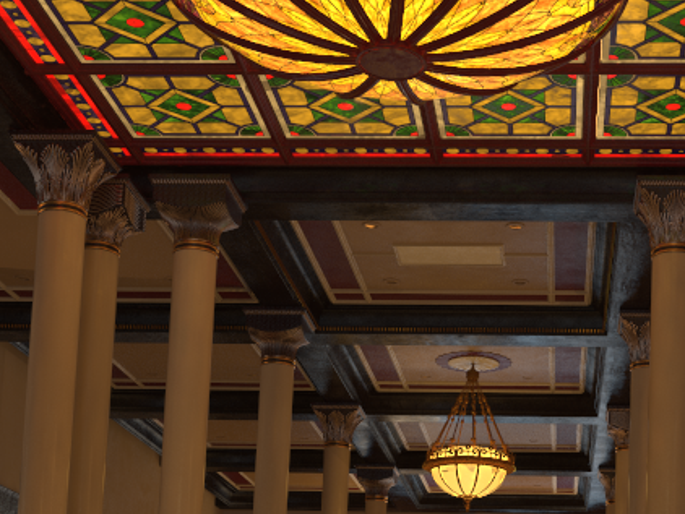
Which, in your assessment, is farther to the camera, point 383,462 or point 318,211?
point 383,462

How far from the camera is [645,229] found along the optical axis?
1269 cm

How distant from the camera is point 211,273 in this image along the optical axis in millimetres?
12162

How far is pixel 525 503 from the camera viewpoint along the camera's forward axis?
26484 millimetres

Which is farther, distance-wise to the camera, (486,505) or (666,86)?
(486,505)

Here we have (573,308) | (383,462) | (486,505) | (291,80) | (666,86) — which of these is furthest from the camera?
(486,505)

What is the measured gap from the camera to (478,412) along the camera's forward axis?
64.0 feet

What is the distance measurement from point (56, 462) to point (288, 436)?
4.55 meters

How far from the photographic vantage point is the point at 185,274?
12.1 meters

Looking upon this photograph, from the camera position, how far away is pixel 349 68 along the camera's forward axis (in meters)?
9.68

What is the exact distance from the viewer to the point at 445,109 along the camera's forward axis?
11.4 m

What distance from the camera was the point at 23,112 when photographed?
1152 centimetres

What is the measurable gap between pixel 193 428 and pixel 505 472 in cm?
677

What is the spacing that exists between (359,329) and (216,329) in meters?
1.62

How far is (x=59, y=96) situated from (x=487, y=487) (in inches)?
311

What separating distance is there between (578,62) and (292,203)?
3076 mm

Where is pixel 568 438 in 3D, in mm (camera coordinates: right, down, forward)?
(3517, 2747, 21925)

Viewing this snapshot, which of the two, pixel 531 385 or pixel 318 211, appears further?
pixel 531 385

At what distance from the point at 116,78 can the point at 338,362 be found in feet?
22.5

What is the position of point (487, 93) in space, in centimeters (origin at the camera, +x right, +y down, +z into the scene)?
(99, -110, 1028)

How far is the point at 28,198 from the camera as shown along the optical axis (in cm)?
1378

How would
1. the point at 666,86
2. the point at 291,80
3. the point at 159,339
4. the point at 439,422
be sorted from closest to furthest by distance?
the point at 291,80, the point at 666,86, the point at 159,339, the point at 439,422

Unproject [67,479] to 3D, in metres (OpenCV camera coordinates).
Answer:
(-2.09, 1.68, 10.95)
